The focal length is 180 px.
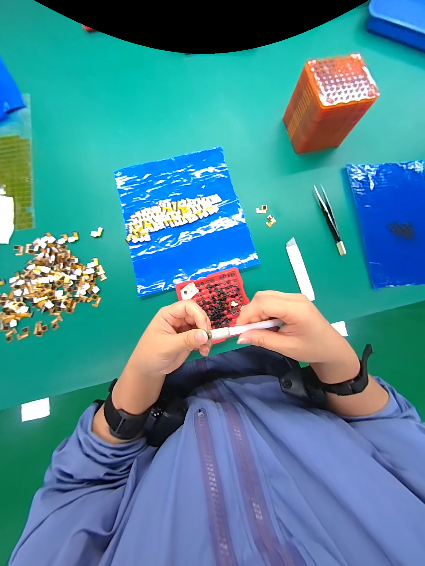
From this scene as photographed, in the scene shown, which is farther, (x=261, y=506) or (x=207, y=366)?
(x=207, y=366)

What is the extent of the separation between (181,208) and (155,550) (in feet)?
1.193

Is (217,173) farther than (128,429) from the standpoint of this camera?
Yes

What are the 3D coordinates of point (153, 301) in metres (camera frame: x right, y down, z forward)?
(-0.093, 0.029, 0.289)

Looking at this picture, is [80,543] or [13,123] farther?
[13,123]

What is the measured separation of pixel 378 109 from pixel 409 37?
0.113 m

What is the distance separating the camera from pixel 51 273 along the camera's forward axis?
0.930ft

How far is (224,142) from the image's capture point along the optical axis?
353mm

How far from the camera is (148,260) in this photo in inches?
11.69

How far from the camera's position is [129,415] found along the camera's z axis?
0.744 ft

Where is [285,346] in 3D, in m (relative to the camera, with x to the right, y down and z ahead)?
(0.074, 0.065, 0.188)

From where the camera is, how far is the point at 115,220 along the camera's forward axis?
1.010 ft

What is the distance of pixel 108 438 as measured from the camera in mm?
224

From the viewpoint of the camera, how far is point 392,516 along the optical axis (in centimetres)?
13.5

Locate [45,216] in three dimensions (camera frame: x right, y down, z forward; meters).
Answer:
(-0.281, -0.112, 0.310)

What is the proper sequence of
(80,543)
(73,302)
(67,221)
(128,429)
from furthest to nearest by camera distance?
(67,221) > (73,302) > (128,429) > (80,543)

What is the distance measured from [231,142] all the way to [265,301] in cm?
33.2

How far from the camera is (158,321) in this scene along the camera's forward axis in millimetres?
216

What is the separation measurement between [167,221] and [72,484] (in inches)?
14.14

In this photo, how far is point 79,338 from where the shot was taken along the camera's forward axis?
276 mm

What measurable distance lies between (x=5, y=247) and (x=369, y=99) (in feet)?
1.965

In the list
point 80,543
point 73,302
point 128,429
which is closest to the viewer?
point 80,543
